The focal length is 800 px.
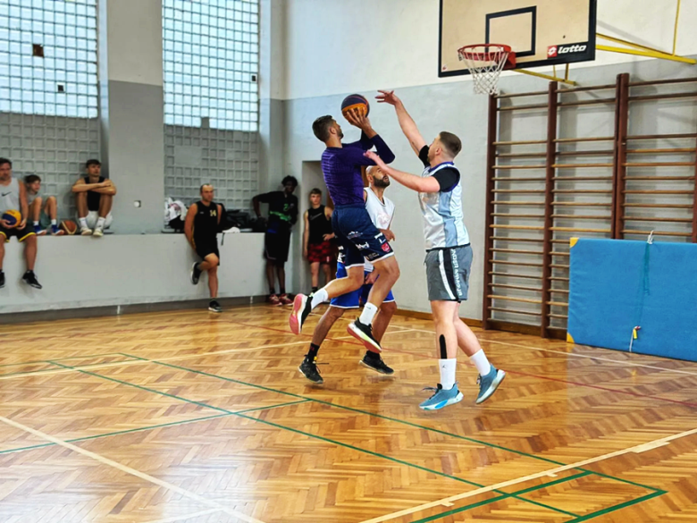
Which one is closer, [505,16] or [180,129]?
[505,16]

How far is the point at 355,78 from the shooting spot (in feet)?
39.2

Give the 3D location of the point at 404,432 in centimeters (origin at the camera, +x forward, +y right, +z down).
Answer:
(509, 35, 108)

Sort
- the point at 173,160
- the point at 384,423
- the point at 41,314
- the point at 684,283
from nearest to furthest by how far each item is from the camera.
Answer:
the point at 384,423, the point at 684,283, the point at 41,314, the point at 173,160

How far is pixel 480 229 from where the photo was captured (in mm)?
10227

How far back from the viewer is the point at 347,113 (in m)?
6.07

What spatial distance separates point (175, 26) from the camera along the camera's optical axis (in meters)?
12.2

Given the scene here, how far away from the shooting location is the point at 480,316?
33.8 ft

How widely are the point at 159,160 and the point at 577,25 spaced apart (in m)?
6.18

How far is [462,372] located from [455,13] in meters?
4.08

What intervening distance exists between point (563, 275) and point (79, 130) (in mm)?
6718

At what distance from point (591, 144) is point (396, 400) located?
4580mm

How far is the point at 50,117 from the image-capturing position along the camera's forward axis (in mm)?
10805

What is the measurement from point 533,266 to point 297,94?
5.22 m

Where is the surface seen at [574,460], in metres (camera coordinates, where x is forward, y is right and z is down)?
(4.54, 1.27, 1.12)

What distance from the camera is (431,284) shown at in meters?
5.48

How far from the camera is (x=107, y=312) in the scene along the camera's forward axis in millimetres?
10930

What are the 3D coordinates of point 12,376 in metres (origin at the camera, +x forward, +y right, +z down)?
(6.66, -2.79, 0.95)

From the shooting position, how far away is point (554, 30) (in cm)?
802

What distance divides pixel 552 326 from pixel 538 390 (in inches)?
125

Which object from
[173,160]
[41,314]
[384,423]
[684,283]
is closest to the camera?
[384,423]

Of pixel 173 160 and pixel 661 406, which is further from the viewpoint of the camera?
pixel 173 160

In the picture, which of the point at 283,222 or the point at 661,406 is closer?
the point at 661,406
